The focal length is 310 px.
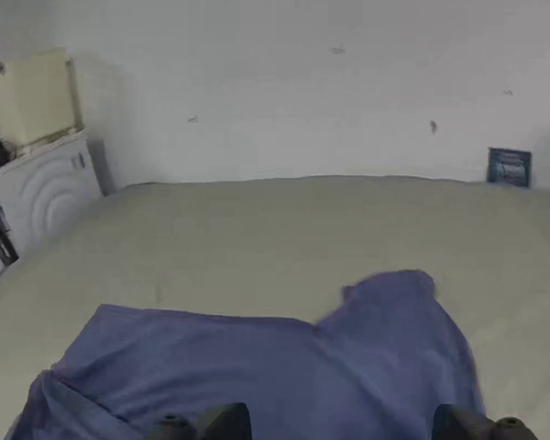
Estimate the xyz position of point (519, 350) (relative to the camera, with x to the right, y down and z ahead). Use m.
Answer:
(0.322, 0.168, 0.298)

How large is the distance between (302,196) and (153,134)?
89.0 cm

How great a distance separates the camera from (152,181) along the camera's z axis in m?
1.546

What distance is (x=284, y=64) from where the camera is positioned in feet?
3.623

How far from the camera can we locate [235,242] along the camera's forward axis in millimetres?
723

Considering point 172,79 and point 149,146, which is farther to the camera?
point 149,146

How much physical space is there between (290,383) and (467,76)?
110.5 centimetres

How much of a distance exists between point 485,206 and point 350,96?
616 mm

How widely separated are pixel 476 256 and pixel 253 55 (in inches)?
41.60

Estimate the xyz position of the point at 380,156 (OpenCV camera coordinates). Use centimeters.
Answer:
(38.5, -24.8, 111.6)

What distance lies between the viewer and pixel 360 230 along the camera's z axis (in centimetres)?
68.8

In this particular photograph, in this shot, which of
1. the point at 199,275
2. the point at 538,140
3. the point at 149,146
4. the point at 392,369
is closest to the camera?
the point at 392,369

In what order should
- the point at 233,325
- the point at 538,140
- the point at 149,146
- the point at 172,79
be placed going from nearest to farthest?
1. the point at 233,325
2. the point at 538,140
3. the point at 172,79
4. the point at 149,146

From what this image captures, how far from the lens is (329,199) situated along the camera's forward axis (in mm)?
906

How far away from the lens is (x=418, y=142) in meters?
1.046

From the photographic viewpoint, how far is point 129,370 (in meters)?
0.404

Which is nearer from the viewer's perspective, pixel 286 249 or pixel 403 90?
pixel 286 249

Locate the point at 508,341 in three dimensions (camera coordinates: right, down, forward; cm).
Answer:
(31.6, 16.0, 31.9)

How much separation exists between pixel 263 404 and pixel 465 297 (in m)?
0.348

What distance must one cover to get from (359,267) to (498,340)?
278 mm

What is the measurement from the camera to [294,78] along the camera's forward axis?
111.4 cm

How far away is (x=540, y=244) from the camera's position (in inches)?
19.79

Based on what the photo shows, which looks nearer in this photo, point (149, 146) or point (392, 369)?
point (392, 369)
